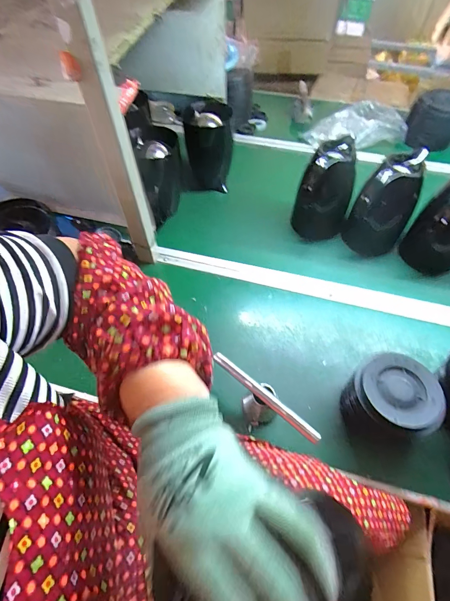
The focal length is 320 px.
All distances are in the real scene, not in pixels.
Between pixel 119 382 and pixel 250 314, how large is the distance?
42.2cm

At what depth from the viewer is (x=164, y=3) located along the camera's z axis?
80.2cm

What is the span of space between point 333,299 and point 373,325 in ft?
0.312

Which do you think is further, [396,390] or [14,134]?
[14,134]

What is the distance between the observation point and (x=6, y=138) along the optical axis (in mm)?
624

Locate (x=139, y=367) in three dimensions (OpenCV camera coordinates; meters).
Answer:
(-0.070, 0.055, 0.260)

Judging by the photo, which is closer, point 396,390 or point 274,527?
point 274,527

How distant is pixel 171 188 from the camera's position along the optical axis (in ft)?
2.667

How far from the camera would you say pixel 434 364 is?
0.597m

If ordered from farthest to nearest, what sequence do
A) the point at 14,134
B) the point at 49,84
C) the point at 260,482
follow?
1. the point at 14,134
2. the point at 49,84
3. the point at 260,482

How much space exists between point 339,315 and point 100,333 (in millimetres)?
519

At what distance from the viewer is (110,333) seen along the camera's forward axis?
0.278 metres

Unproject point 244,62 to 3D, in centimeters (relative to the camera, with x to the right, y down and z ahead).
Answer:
(8.6, -105.0, 139.7)

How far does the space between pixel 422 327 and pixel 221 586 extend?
0.639 m

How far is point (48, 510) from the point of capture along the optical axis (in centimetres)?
21.7

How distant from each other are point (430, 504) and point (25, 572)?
52.9cm

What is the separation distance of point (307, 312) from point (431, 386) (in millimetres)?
258

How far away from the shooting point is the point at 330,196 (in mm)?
725

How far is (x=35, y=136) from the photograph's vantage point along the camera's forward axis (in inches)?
23.65

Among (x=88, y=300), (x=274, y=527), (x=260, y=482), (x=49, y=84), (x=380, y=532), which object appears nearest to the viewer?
(x=274, y=527)

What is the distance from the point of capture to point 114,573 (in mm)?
256

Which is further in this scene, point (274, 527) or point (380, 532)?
point (380, 532)

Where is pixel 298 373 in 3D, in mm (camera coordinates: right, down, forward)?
(138, 138, 594)
